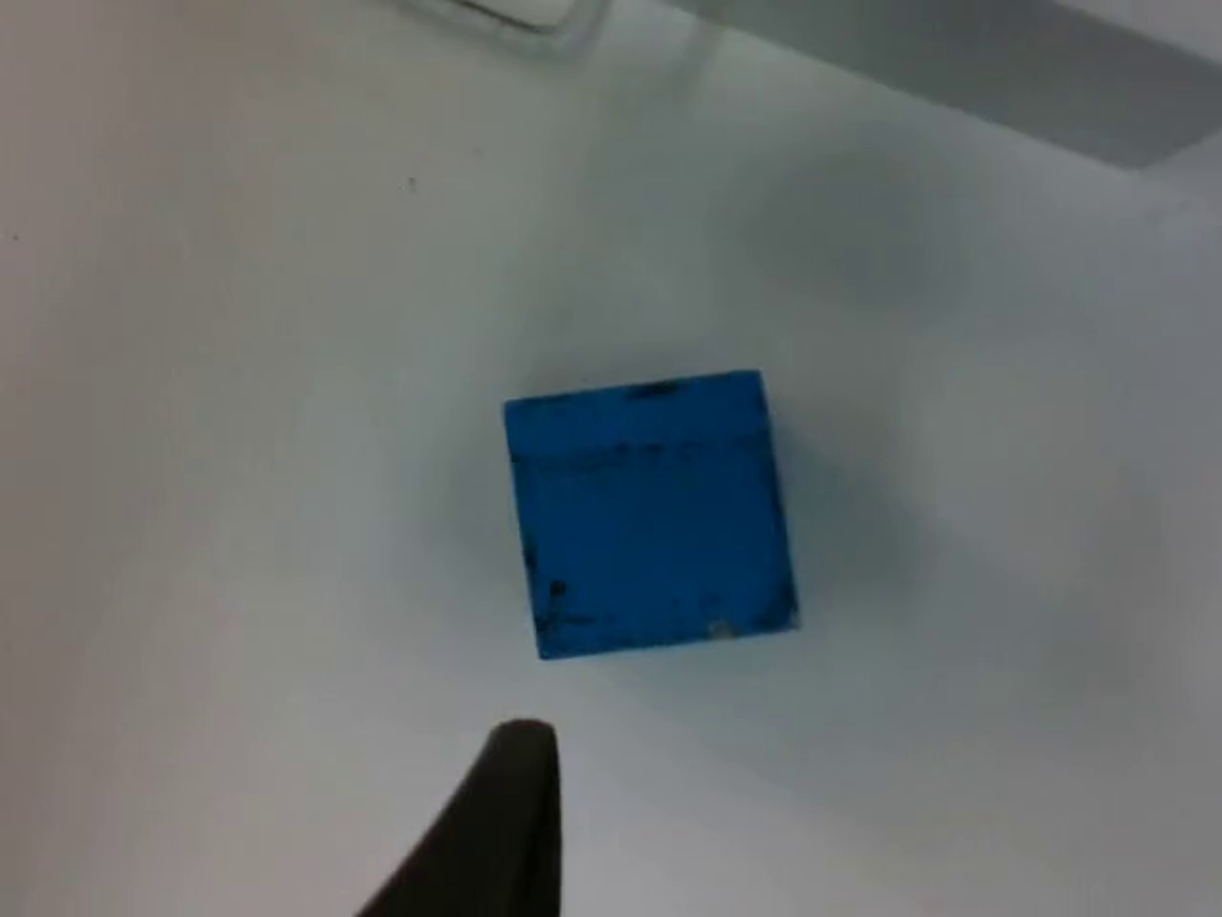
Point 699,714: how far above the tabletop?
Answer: It's 0mm up.
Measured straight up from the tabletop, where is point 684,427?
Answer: Its height is 49mm.
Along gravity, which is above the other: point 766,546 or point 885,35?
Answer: Point 766,546 is higher.
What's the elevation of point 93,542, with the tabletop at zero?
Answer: It's 0mm up.
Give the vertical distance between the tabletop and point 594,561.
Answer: It's 50mm up.
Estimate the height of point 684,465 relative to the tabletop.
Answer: It's 50mm up.
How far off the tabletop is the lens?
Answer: The camera is at 262mm.
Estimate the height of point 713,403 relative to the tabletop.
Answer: Its height is 49mm.
